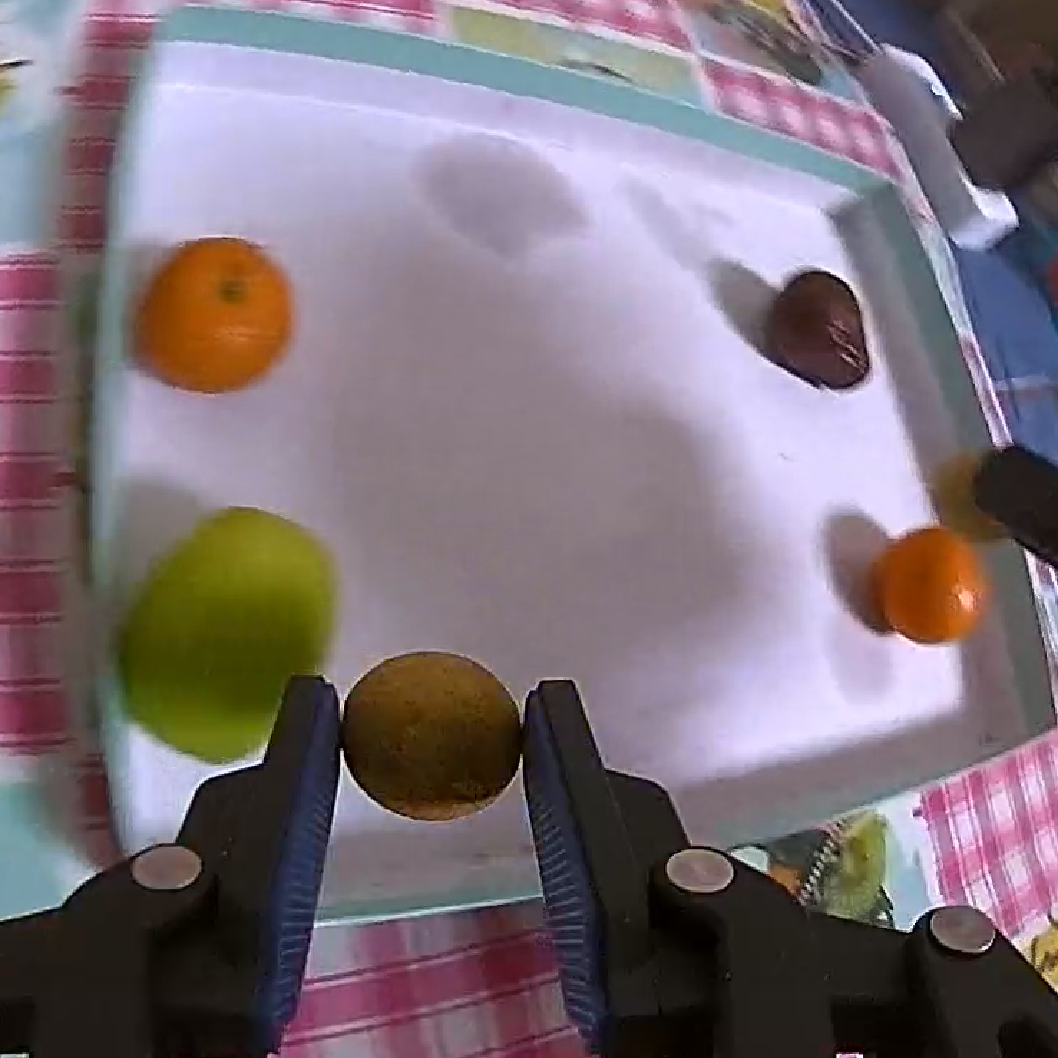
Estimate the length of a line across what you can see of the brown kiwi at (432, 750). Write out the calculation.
True size: about 2.5 cm
Edge pixels: (432, 651), (432, 822)
Apparent size = 822 - 651 = 171 px
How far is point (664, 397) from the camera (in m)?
0.258
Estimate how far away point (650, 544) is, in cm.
23.6
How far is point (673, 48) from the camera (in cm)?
33.2
